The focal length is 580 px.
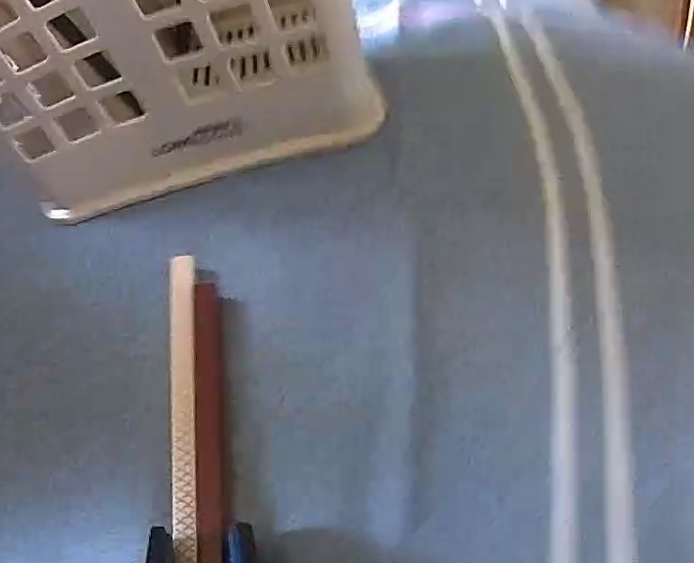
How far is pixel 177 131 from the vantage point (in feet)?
0.625

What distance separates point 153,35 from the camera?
160 millimetres

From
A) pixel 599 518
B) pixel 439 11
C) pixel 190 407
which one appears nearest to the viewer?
pixel 599 518

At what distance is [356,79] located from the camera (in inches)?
7.34

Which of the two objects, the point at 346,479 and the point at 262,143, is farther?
the point at 262,143

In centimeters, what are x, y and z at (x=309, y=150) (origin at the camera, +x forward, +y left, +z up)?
(20.0, 1.2, 4.6)

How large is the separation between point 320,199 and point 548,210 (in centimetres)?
7.1

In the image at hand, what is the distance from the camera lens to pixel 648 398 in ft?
0.412

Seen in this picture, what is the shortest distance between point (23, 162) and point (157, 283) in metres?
0.074

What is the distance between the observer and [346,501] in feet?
0.403

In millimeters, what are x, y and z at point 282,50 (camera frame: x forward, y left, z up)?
(173, 16, 74)

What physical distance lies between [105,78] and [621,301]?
16.5 cm

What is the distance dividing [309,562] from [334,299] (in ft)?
0.233

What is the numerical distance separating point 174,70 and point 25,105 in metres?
0.052

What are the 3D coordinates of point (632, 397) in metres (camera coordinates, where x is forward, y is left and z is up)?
(0.126, -0.071, -0.024)

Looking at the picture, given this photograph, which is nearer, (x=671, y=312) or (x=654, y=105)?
(x=671, y=312)

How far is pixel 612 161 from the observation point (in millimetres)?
169

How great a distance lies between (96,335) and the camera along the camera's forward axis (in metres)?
0.166

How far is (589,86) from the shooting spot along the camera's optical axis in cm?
19.1

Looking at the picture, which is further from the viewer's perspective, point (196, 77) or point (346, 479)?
point (196, 77)

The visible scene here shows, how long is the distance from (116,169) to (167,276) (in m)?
0.053

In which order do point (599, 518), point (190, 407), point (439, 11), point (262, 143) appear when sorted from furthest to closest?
point (439, 11)
point (262, 143)
point (190, 407)
point (599, 518)

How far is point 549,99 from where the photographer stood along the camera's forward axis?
19.0 cm
